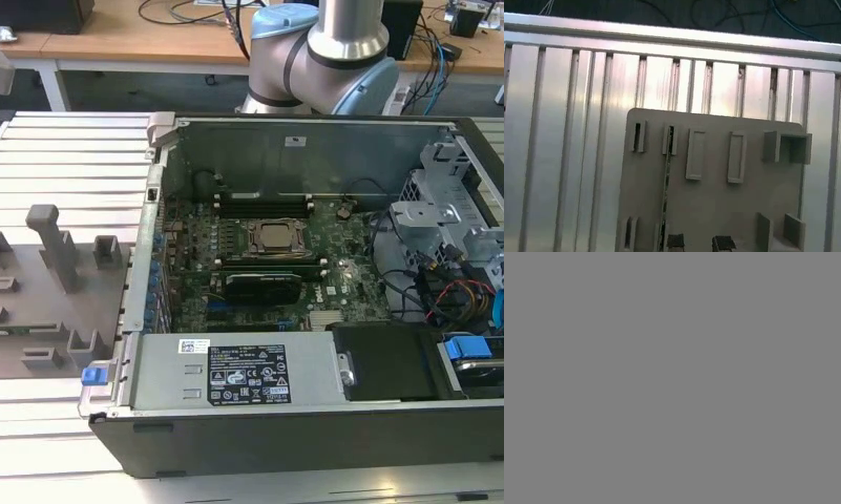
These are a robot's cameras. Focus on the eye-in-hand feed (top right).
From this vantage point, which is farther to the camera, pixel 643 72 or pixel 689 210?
pixel 643 72

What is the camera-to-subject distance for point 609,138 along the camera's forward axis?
338 mm

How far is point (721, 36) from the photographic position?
1.142 feet

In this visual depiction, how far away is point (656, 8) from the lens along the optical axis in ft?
3.902

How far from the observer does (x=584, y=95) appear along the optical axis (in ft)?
1.123

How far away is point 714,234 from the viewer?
324mm

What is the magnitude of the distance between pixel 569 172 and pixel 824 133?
1.003 ft

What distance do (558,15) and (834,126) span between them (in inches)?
45.65

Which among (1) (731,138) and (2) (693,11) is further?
(2) (693,11)

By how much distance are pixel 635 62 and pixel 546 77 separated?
10.8cm

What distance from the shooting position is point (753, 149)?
0.332m

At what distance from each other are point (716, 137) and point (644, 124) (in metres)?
0.084

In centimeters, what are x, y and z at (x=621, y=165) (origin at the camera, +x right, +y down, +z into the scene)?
(-5.9, 4.6, 33.6)

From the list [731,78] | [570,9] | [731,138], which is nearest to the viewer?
[731,138]

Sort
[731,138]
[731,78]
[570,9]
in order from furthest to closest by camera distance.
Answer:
1. [570,9]
2. [731,78]
3. [731,138]

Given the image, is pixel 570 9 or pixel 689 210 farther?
pixel 570 9

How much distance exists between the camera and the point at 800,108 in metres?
0.344

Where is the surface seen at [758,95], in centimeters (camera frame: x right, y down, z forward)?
(10.3, -3.6, 34.4)

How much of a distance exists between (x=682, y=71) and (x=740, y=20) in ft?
3.162

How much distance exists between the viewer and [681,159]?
330mm

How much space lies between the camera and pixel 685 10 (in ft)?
3.907

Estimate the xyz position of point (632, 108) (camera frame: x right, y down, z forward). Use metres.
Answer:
(-0.046, -0.020, 0.336)

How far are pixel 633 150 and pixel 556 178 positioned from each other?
0.101 meters
